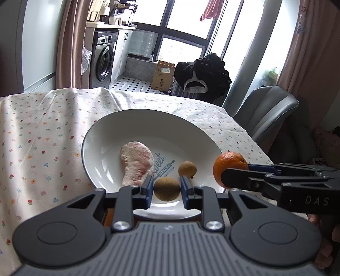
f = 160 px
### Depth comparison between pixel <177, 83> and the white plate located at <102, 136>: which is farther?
pixel <177, 83>

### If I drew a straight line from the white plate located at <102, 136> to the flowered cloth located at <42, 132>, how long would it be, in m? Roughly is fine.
0.13

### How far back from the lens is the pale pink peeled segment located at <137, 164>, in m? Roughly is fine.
0.20

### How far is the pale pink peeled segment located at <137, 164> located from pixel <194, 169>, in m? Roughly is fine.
0.08

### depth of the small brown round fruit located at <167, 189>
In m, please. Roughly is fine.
0.13

